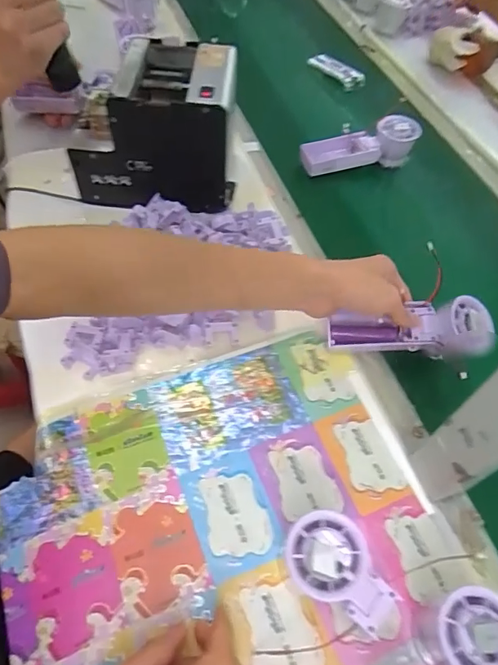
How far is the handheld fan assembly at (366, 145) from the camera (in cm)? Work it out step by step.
Endpoints: (305, 171), (422, 131)
Physical size ≈ 18.3 cm
Apparent size = √((422 - 305)² + (171 - 131)²) = 124 px
Focal length ≈ 480 px
Depth = focal length · physical size / apparent size = 480 · 18.3 / 124 = 70.8 cm
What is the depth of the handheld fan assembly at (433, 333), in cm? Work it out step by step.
Endpoints: (327, 335), (493, 324)
Physical size ≈ 16.5 cm
Apparent size = √((493 - 327)² + (335 - 324)²) = 166 px
Depth = focal length · physical size / apparent size = 480 · 16.5 / 166 = 47.7 cm
